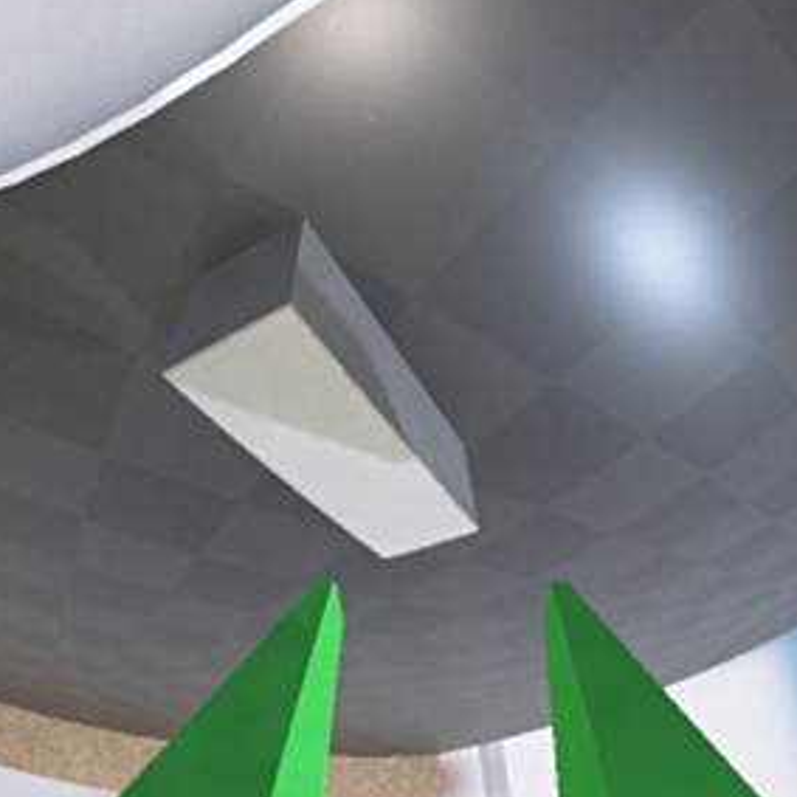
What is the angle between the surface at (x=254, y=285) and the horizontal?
roughly 90°

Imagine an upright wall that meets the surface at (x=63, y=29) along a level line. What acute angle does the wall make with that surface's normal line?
roughly 39°

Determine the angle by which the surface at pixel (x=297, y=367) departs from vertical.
roughly 90°

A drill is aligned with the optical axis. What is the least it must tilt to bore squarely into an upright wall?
roughly 43°

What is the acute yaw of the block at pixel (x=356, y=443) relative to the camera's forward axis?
roughly 23°

